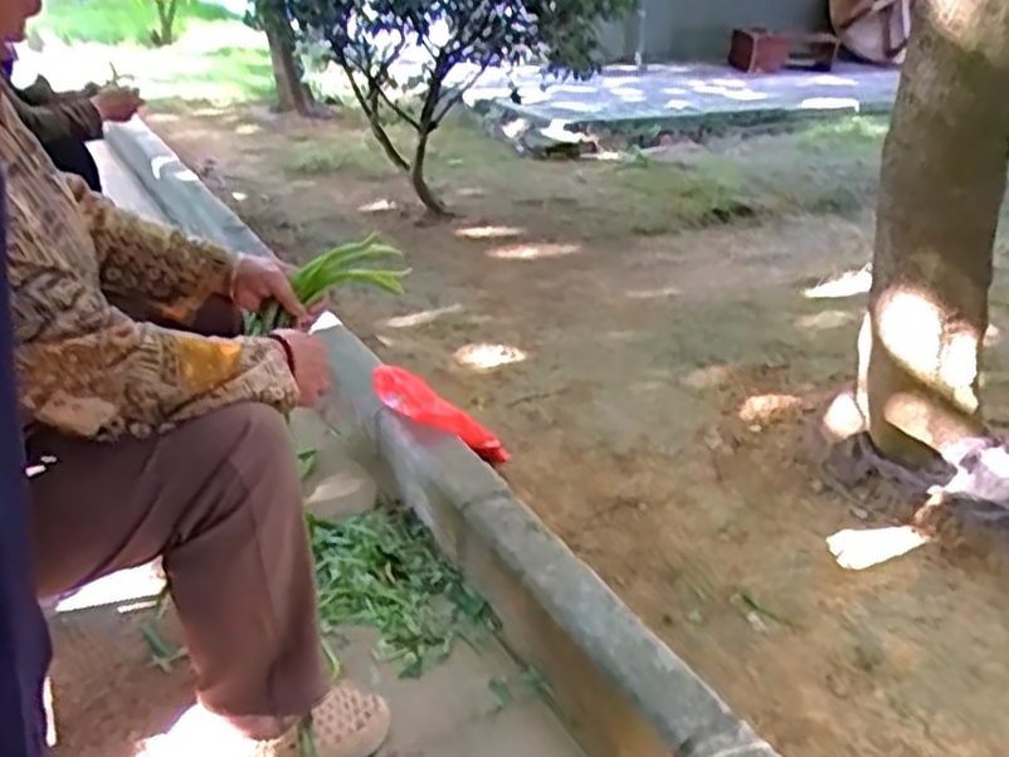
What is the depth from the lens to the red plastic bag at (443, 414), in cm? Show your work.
Opposite edges: (372, 375), (508, 454)
Physical span across the view ≈ 26.8 cm
Span in pixels = √((508 − 372)² + (454 − 375)²) = 157 px
Focal length ≈ 900 px
Distance from the camera = focal length × physical span / span in pixels = 900 × 26.8 / 157 = 153.6 cm
